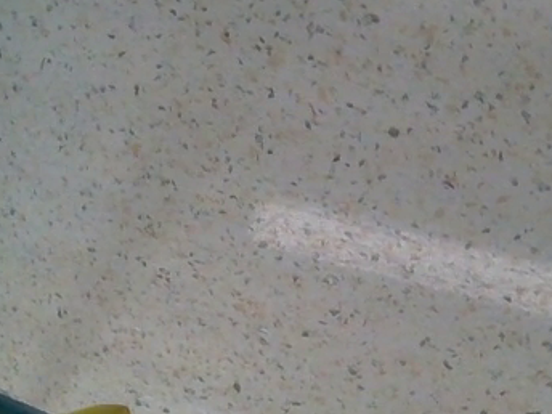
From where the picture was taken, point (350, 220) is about 8.7 in away.
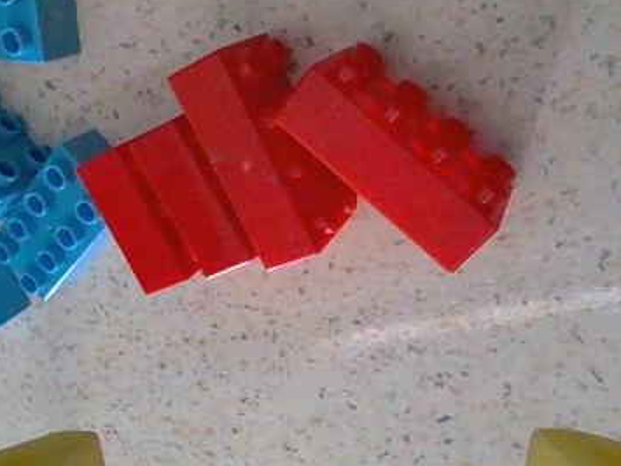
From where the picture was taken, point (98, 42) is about 9.2 in away.
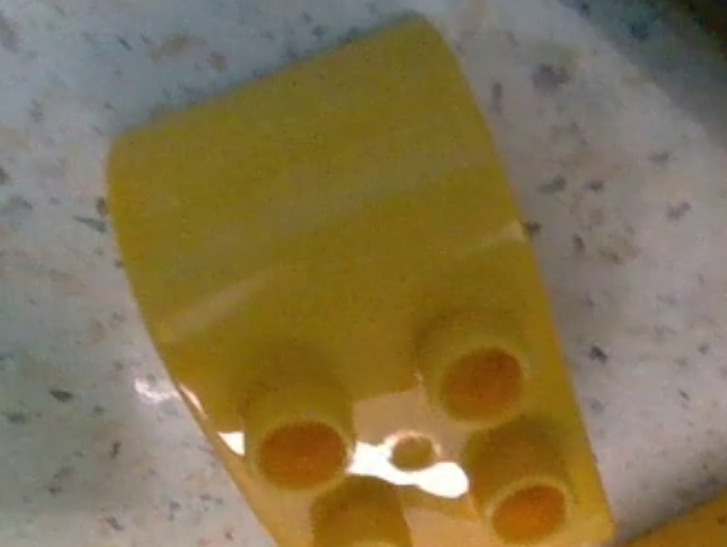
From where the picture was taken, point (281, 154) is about 2.9 in away.
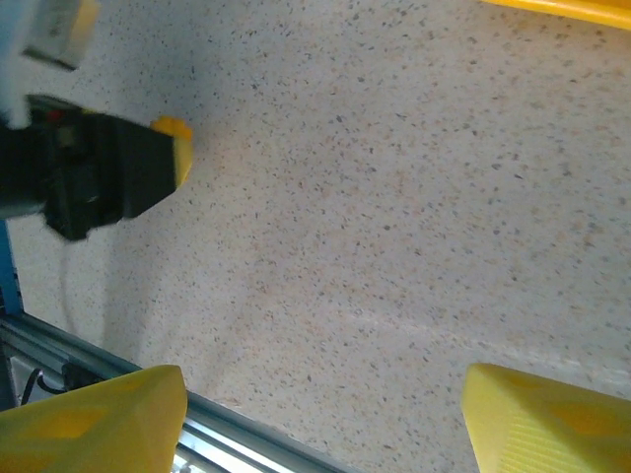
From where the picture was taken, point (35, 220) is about 19.3 in away.
